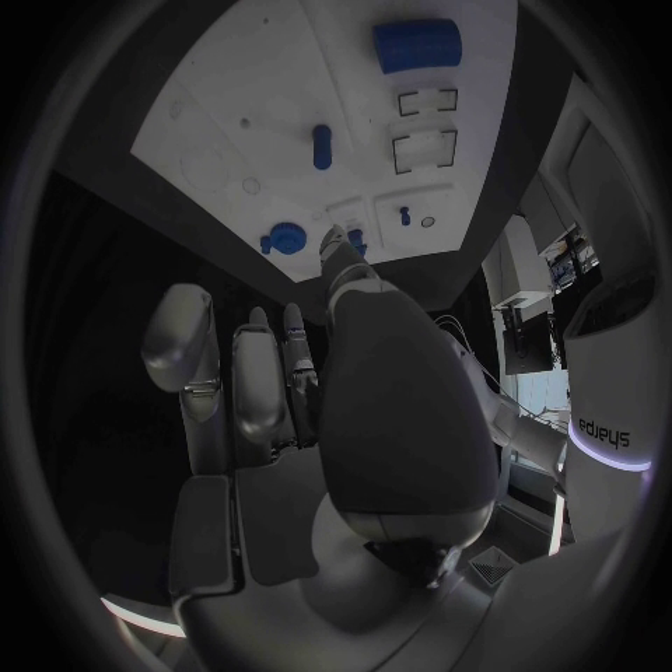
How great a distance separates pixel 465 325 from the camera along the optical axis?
47.28 inches

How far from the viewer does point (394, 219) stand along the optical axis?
10.12 inches

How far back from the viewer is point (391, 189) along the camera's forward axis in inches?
8.44

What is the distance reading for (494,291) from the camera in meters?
1.166

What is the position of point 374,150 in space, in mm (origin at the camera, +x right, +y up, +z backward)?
(47, 163, -166)

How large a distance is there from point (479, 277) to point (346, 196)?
1.493 meters

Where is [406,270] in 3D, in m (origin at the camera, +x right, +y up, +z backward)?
(0.178, 0.122, -0.415)

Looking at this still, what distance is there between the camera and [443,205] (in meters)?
0.221

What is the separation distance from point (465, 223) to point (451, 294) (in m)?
0.338

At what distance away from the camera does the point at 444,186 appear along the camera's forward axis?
195 mm

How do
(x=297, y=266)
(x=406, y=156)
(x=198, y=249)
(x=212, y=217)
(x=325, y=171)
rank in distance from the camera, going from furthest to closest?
1. (x=297, y=266)
2. (x=198, y=249)
3. (x=212, y=217)
4. (x=325, y=171)
5. (x=406, y=156)

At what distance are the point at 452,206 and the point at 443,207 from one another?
0.018 meters

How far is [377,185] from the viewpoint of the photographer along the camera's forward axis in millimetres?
210

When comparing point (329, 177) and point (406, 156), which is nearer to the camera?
point (406, 156)

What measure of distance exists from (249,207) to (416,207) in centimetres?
23.9

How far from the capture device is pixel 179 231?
24.3cm

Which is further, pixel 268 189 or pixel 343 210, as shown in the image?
pixel 343 210

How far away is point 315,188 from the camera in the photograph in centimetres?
21.4

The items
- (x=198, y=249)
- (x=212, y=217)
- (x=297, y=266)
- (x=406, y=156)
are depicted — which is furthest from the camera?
(x=297, y=266)

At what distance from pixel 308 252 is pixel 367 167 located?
18.3 centimetres

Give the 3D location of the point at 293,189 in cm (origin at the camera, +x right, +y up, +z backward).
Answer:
(-4.9, 15.1, -21.2)

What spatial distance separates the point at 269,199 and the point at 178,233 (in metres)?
0.184

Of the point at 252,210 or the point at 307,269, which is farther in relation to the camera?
the point at 307,269
